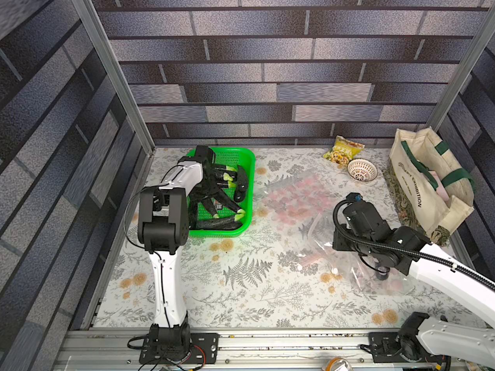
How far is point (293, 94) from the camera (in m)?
1.083
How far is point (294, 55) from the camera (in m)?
0.963
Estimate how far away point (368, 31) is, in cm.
90.7
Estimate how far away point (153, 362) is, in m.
0.734
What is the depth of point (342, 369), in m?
0.630
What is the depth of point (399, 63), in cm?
98.9
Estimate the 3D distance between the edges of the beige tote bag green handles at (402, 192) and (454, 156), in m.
0.191
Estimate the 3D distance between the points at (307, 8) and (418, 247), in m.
0.730
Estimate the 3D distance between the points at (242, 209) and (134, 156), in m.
0.539
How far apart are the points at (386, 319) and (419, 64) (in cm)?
83.9
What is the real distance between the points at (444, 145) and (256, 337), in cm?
82.8
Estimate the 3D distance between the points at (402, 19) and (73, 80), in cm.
98.8
